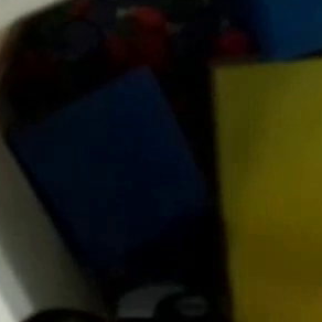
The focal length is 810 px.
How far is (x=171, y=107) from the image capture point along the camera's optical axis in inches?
6.67

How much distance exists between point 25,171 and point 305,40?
0.190 ft

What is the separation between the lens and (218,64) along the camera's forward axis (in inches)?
6.51

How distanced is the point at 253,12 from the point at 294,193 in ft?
0.117

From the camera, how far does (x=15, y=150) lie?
0.154 metres

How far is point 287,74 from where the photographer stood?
0.150 metres

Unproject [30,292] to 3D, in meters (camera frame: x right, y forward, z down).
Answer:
(-0.021, 0.129, 0.021)

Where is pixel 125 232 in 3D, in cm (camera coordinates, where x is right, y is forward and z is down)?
(-0.7, 16.1, 1.4)

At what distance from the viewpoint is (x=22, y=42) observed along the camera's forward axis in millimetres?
168

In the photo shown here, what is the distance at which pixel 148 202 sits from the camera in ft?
0.526

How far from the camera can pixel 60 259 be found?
15.6 cm

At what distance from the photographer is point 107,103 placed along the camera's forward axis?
15.4 centimetres

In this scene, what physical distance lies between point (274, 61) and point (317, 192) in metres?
0.028

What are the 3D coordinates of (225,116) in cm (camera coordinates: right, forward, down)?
(1.2, 15.2, -0.8)

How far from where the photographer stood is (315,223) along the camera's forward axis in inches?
6.31

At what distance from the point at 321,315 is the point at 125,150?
0.174 feet
